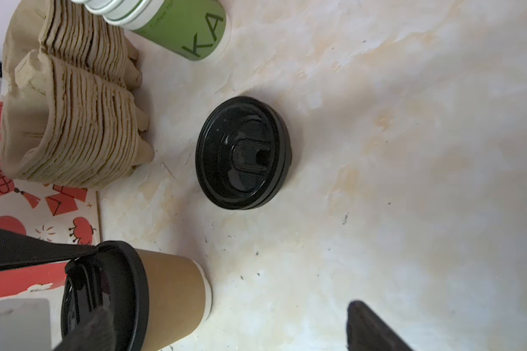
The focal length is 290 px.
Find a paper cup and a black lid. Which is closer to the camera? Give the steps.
Paper cup: pixel (120, 7), depth: about 23.2 cm
Black lid: pixel (244, 147), depth: about 26.1 cm
Comparison: 23.2 < 26.1
Closer to the camera: paper cup
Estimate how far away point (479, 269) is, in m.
0.171
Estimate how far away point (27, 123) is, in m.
0.314
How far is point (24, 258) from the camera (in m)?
0.177
